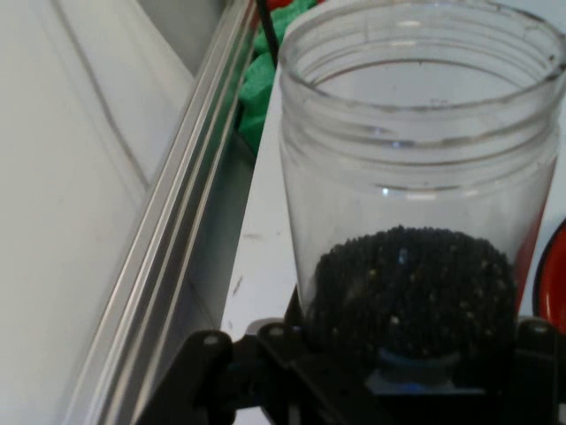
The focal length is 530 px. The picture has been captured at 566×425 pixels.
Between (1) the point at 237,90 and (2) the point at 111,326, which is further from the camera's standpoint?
(1) the point at 237,90

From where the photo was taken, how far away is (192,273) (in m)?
0.717

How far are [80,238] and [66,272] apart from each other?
4.6 centimetres

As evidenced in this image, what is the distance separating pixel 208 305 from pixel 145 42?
0.400 metres

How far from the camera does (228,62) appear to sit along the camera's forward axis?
2.883 feet

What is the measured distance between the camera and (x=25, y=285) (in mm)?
534

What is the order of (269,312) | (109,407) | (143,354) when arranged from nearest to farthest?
(269,312) < (109,407) < (143,354)

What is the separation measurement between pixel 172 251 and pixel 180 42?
42.5cm

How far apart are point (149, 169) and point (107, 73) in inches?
5.43

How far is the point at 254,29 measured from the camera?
988 millimetres

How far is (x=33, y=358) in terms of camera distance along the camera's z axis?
518mm

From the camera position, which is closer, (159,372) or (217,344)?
(217,344)

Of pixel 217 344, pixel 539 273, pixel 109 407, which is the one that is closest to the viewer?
pixel 217 344

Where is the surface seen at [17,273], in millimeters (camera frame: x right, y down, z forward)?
(-262, 60, 531)

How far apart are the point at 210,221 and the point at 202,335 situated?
665mm

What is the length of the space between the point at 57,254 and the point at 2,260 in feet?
0.205

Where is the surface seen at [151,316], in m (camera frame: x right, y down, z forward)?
(-0.137, 0.109, 0.559)

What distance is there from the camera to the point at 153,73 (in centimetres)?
80.3

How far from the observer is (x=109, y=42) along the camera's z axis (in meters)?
0.736

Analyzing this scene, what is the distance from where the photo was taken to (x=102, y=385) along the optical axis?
1.612 feet

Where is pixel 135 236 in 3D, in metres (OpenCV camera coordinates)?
(-0.176, 0.029, 0.637)

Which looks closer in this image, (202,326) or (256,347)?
(256,347)

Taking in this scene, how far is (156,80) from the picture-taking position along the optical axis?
0.807 meters
